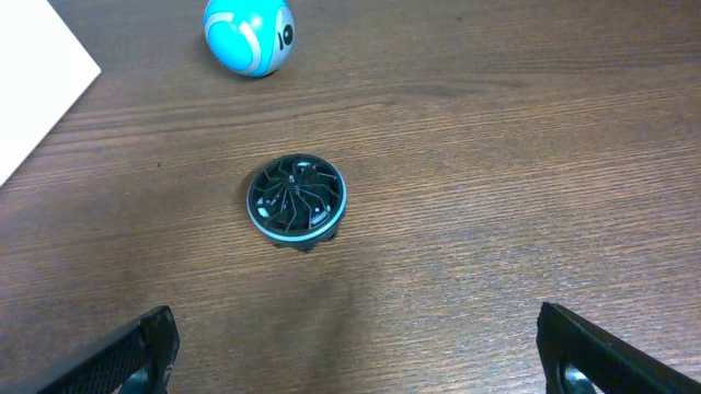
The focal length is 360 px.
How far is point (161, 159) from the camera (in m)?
0.229
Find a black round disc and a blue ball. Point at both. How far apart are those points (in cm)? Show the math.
Black round disc: pixel (297, 199), depth ≈ 18.5 cm
Blue ball: pixel (249, 34), depth ≈ 22.1 cm
Gap in the image plane ≈ 10.9 cm
Depth gap = 22.1 − 18.5 = 3.6 cm
Straight-line distance = √(gap in the image plane² + depth gap²) = √(10.9² + 3.6²) = 11.5 cm
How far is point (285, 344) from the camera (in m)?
0.172
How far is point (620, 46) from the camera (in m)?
0.274
